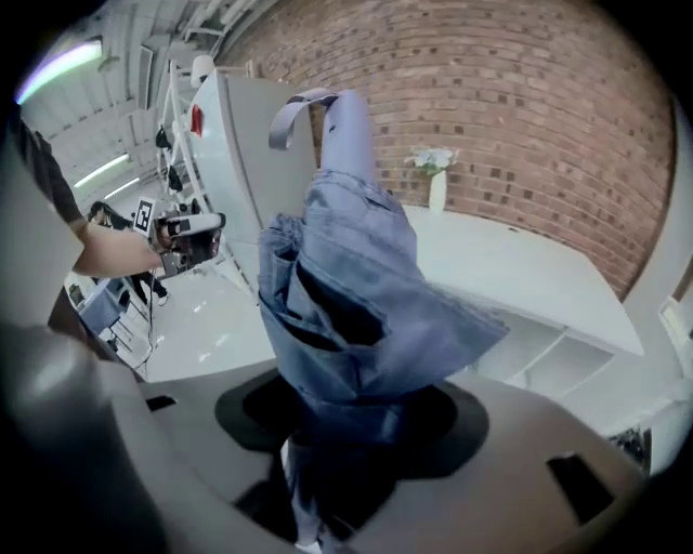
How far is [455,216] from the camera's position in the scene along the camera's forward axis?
2.267 ft

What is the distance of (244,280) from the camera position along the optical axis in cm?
126.5

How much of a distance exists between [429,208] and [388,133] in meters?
0.452

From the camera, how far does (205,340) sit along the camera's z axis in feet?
3.513

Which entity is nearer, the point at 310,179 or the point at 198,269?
the point at 310,179

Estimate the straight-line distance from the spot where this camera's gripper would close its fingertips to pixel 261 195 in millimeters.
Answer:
847

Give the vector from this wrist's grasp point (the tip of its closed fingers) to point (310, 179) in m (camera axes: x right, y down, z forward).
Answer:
(-0.240, -0.667, 0.817)

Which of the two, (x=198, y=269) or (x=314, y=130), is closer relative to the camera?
(x=314, y=130)

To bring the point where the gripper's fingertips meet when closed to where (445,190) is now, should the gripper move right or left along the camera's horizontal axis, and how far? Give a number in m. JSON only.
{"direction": "right", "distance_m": 0.454}

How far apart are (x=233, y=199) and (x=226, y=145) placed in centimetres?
25.8

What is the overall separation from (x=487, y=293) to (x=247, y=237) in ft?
3.384

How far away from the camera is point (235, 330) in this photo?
3.783 feet

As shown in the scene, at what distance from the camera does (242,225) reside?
29.63 inches

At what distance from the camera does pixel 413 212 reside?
0.757 metres

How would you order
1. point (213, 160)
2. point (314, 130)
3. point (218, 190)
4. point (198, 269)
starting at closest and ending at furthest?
point (213, 160) → point (218, 190) → point (314, 130) → point (198, 269)

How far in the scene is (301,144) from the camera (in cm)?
77.5

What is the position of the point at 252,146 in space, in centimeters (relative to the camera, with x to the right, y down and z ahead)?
(-43.6, -58.8, 55.7)

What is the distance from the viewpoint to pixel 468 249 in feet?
1.515

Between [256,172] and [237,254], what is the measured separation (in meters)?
0.640

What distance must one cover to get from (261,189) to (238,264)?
0.718 metres

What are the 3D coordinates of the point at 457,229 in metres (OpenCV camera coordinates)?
(0.433, -0.188, 0.575)

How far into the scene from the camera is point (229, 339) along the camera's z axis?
3.562 ft

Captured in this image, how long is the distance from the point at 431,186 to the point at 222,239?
1373mm

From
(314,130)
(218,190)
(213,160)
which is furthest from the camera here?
(314,130)

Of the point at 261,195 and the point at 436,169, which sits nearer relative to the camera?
the point at 436,169

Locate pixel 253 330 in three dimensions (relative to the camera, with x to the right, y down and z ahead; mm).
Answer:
(-753, 425, 1146)
